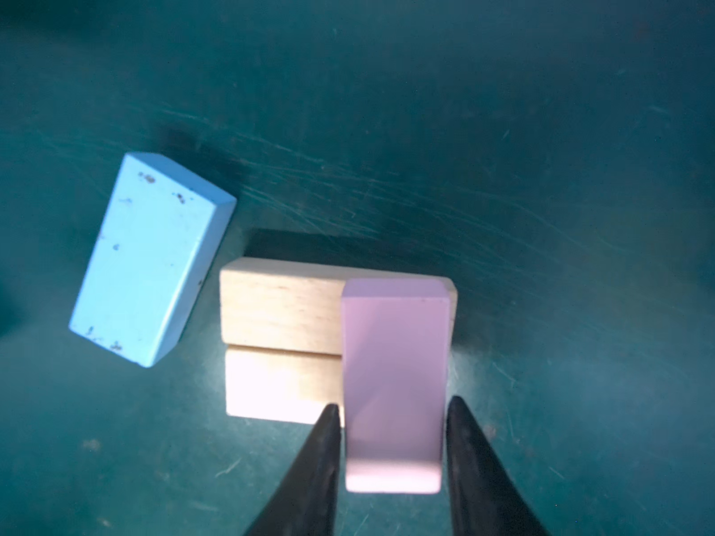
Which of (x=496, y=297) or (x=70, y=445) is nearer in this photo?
(x=496, y=297)

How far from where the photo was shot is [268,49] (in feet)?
0.302

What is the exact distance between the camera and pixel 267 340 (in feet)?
0.340

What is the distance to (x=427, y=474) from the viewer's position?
9.0 centimetres

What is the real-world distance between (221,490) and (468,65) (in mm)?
183

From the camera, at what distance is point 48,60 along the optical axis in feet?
0.329

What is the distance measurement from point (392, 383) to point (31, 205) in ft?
0.449

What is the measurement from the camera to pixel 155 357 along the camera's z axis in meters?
0.112

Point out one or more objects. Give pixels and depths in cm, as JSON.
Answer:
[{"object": "light-blue block", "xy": [149, 260], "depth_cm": 10.1}]

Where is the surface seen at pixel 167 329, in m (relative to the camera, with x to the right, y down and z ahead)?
(-0.063, 0.019, 0.109)

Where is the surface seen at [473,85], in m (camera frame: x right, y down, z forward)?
(0.036, -0.054, 0.088)

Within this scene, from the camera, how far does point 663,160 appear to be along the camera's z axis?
0.087 m

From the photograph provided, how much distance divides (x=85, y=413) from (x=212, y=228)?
0.329ft

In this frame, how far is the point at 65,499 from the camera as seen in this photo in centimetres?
15.2

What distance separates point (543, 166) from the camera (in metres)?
0.092

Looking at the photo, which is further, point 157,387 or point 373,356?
point 157,387

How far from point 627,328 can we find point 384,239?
0.312 feet
